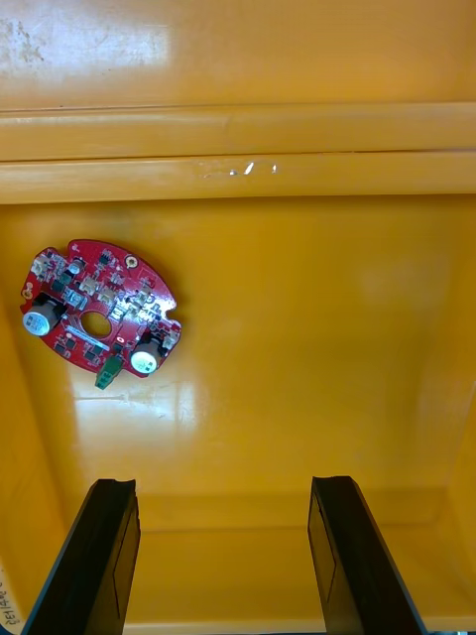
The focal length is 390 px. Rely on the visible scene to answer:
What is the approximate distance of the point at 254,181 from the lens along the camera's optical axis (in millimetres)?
144

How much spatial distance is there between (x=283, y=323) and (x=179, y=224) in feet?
0.280

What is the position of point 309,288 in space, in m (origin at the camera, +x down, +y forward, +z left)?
(-0.012, 0.230, -0.048)

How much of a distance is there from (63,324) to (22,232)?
0.057 m

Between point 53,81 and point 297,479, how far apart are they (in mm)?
294

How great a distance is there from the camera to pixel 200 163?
0.142 m

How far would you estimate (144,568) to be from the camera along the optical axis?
0.297 metres

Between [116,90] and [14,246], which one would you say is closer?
[116,90]

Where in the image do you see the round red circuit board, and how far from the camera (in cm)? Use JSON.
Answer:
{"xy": [99, 313], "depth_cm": 22.4}

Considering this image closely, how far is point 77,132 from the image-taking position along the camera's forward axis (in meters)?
0.137

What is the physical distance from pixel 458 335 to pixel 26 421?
28.7cm

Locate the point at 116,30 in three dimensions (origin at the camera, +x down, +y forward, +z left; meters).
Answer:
(-0.129, 0.179, 0.052)

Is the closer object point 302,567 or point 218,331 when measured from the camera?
point 218,331

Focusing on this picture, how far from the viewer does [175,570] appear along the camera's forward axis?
295 millimetres

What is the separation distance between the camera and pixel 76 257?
0.683 feet

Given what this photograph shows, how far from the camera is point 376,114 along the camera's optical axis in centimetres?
13.5

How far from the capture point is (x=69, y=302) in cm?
22.2

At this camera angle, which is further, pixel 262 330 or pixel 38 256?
pixel 262 330
